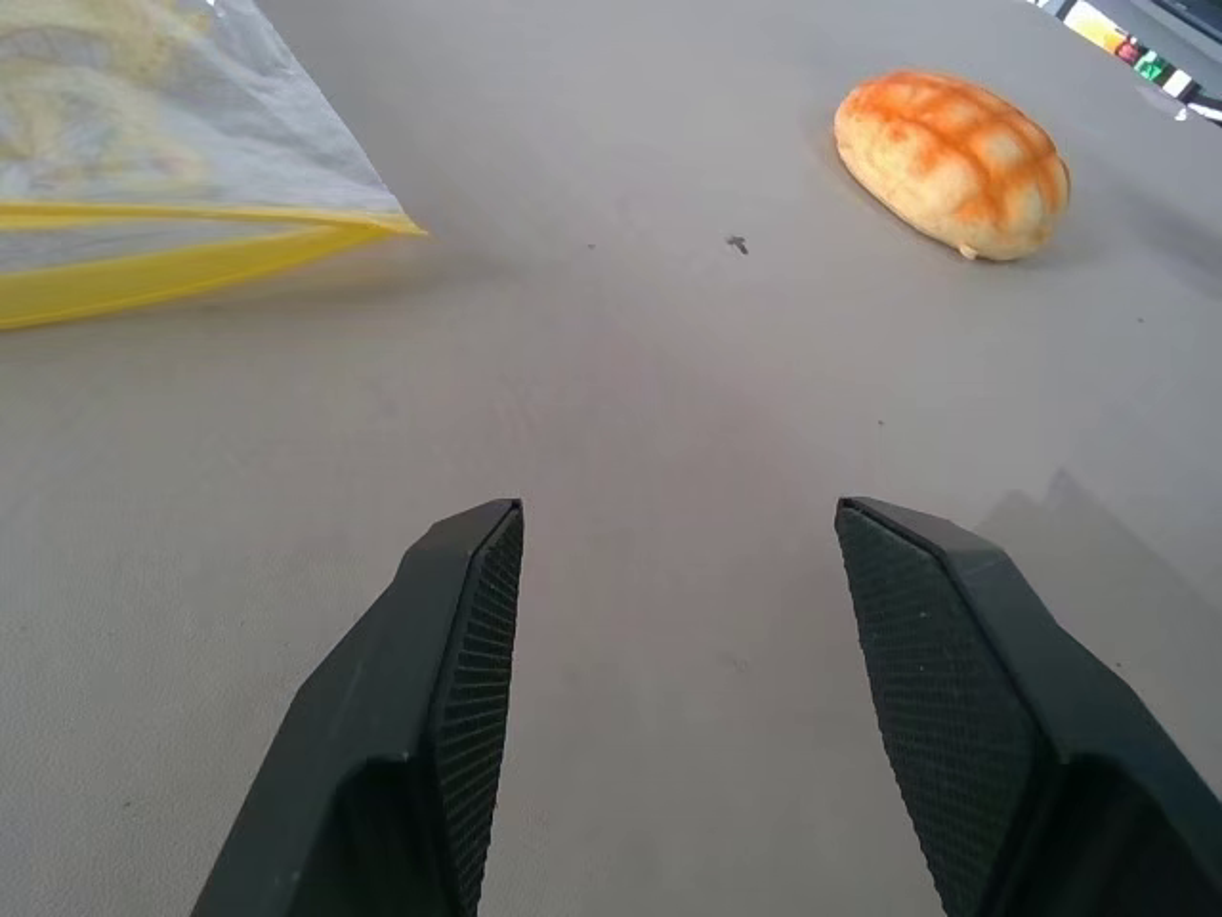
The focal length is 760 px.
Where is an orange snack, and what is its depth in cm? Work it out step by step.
Location: (944, 151)
Endpoints: (846, 100), (1056, 218)
Size in pixels = √((1056 − 846)² + (218 − 100)²) = 241 px
Actual size ≈ 9.0 cm
Distance from the camera = focal length × actual size ÷ size in pixels = 760 × 9.0 ÷ 241 = 28.4 cm
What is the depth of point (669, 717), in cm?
12.4
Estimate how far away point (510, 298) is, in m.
0.186
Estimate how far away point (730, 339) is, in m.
0.204
